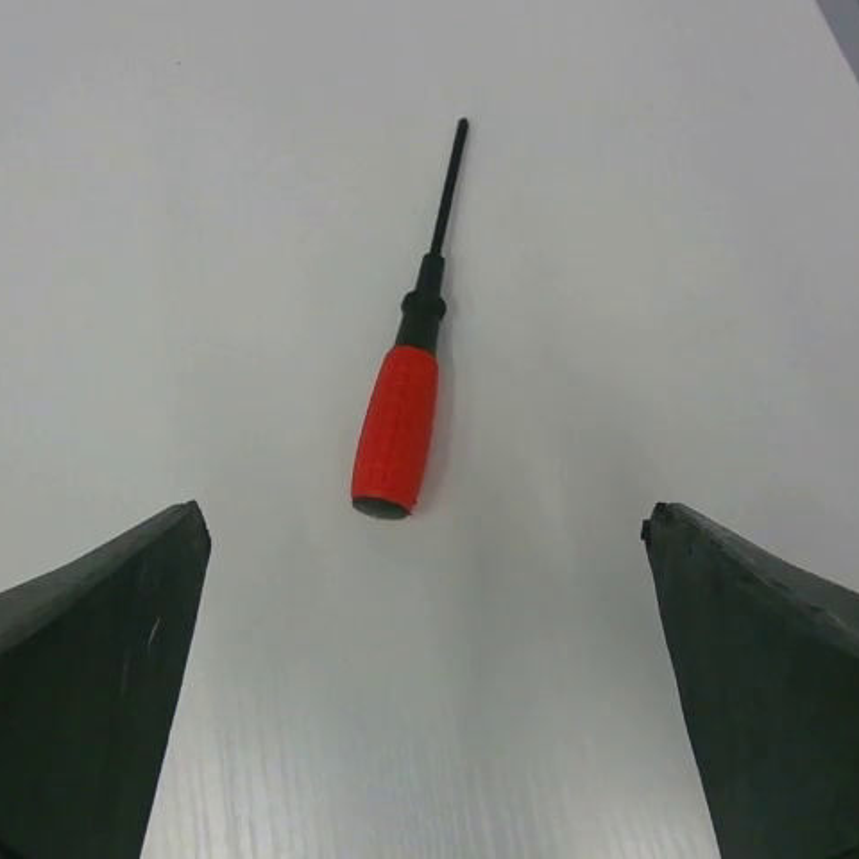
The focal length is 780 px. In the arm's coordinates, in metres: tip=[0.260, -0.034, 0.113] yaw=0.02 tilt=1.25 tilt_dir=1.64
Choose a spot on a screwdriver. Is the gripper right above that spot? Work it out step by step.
Screwdriver: pixel (403, 398)
Spot straight below the gripper: (477, 600)
Error right in the image ~ -0.021 m
Error up in the image ~ 0.061 m
Image right, in the arm's axes = (cos(yaw), sin(yaw)) = (cos(0.02), sin(0.02)) = (1.000, 0.020)
Image up, in the arm's axes = (-sin(yaw), cos(yaw)) = (-0.020, 1.000)
Move = error right * image right + error up * image up = -0.021 * (1.000, 0.020) + 0.061 * (-0.020, 1.000) = (-0.022, 0.061) m
Goal = tip + move = (0.260, -0.034) + (-0.022, 0.061) = (0.238, 0.027) m
Distance to move = sqrt((-0.022)**2 + 0.061**2) = 0.065 m
Lined up (within 0.02 m)? 0.065 >= 0.02, so no
